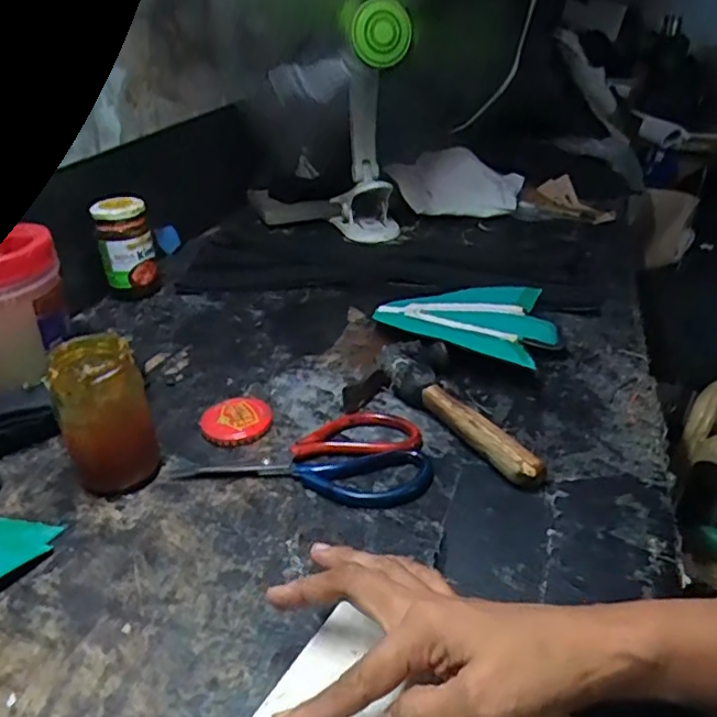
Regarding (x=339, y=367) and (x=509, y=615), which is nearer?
(x=509, y=615)

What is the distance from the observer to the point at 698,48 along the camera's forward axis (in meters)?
1.436

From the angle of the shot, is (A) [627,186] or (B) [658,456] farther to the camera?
(A) [627,186]

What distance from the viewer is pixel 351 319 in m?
0.697

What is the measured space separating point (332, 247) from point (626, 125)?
2.652 ft

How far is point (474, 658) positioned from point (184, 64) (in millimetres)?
869

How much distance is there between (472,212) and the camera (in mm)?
944

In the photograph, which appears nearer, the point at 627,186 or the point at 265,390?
the point at 265,390

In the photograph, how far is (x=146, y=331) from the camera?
2.235 ft

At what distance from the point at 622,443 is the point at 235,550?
0.312m

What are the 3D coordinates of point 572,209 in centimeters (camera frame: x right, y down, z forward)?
(33.5, -23.4, 96.8)

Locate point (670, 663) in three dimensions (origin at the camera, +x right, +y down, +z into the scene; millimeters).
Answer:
(133, 130, 264)

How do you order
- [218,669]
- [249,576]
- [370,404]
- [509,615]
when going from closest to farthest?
1. [509,615]
2. [218,669]
3. [249,576]
4. [370,404]

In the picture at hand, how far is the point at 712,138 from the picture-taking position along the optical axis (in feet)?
4.328

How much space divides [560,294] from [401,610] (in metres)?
0.512

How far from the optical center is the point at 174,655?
0.349 metres

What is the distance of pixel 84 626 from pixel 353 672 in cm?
18.3

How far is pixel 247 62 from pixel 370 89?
30.8 cm

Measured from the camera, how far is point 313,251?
33.63 inches

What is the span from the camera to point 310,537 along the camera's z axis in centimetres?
42.4

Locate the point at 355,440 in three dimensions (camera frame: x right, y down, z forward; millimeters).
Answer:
(-2, 69, 517)

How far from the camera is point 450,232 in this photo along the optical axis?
913mm

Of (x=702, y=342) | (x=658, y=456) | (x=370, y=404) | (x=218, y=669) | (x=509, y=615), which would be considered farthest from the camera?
(x=702, y=342)
